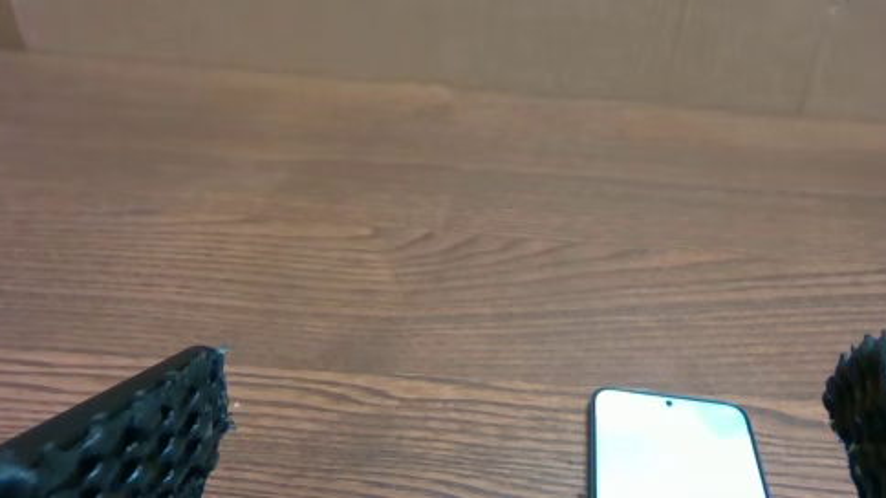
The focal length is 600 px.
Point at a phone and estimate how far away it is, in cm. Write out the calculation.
Position in the image: (672, 443)
Endpoints: (590, 443), (755, 443)
Size in pixels = 755 − 590 = 165 px
True size ≈ 7.7 cm
Distance = focal length × true size ÷ size in pixels = 600 × 7.7 ÷ 165 = 28.0 cm
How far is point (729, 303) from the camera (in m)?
0.364
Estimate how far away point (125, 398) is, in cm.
7.0
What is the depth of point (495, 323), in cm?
33.5
